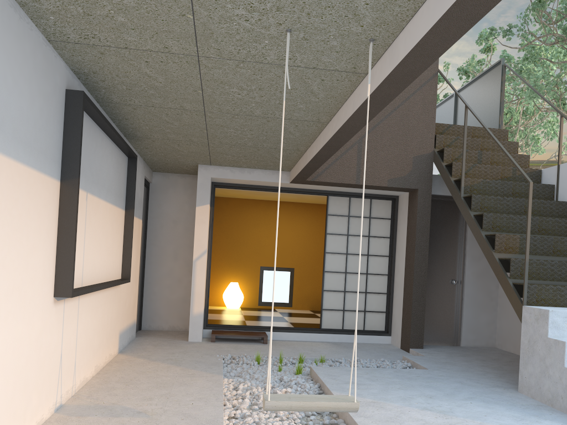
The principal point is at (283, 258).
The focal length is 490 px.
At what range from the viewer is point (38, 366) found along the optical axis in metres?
2.81

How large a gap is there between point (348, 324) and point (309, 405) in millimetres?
4473

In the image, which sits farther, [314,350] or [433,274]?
[433,274]

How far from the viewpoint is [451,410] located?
3479mm

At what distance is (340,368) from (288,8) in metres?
3.33

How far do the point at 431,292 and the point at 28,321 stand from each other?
5140mm

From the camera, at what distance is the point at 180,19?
2.34 metres

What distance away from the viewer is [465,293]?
6469mm

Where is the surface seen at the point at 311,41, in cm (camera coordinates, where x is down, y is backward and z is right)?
(-111, -250, 14)

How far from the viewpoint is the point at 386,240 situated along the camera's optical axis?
268 inches

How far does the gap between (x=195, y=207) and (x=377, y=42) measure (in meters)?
4.70

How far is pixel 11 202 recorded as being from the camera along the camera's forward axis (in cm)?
234

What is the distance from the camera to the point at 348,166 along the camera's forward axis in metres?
5.95

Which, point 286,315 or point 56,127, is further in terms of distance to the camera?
point 286,315

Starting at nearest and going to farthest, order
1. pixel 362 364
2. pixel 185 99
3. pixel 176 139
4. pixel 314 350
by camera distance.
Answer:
pixel 185 99 → pixel 176 139 → pixel 362 364 → pixel 314 350

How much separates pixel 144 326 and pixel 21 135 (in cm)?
465

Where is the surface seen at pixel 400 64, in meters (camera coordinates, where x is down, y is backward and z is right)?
(-0.94, -2.37, 0.57)

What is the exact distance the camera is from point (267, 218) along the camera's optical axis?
9308mm

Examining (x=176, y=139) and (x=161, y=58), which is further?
(x=176, y=139)

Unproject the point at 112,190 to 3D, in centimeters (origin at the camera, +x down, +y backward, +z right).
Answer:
(-60, -431, -151)

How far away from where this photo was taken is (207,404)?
3.50 m

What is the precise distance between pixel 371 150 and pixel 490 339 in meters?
2.98

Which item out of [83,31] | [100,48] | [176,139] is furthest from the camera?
[176,139]
